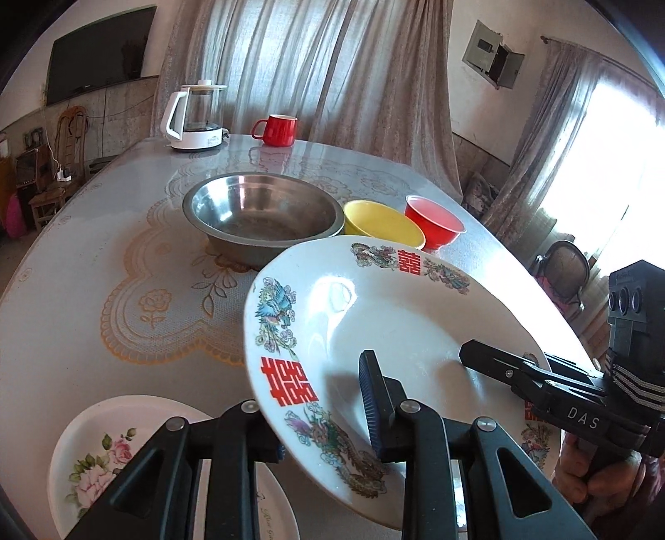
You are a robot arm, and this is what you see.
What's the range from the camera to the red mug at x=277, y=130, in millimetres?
The red mug at x=277, y=130 sits about 575 millimetres away.

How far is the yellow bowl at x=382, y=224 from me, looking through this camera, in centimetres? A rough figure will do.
Its depth is about 36 centimetres.

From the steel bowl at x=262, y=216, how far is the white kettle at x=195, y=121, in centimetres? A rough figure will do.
About 39 centimetres, straight-line.

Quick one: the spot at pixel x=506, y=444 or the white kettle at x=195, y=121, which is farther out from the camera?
Farther: the white kettle at x=195, y=121

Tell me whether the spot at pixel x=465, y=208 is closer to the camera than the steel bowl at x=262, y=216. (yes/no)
no

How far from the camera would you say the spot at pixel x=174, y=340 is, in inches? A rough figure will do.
Roughly 7 inches.

